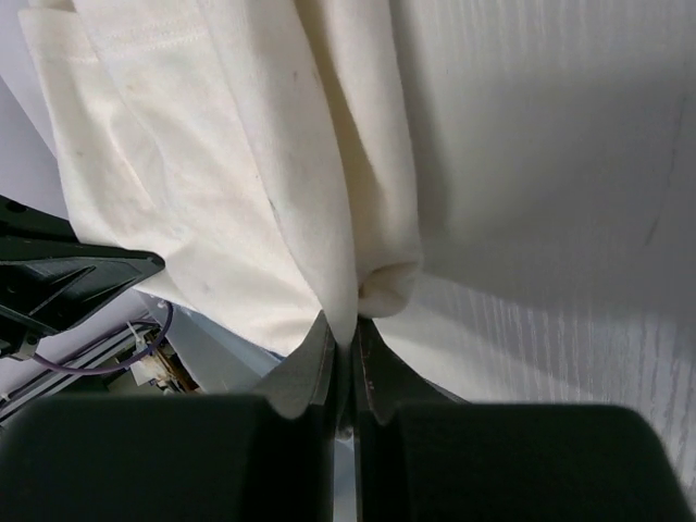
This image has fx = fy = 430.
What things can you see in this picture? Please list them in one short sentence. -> I can see a cream cloth, dark gripper jaws, another black gripper, a purple cable and a pale wood-grained surface.
How much farther from the camera is the cream cloth at pixel (249, 185) than the spot at pixel (413, 252)? Measure in centimetres. -> ~3.9 cm
What depth would a depth sensor at the camera report for the spot at pixel (319, 484)? Measure in centimetres. -> ~6.3 cm
Order the spot at pixel (411, 409) and the spot at pixel (214, 246) by distance to the camera: which is closest? -> The spot at pixel (411, 409)
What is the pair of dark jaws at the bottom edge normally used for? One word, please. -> Gripping
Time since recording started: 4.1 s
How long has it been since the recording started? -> 4.1 seconds
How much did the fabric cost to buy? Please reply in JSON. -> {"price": null, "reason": "can't tell from the photo"}
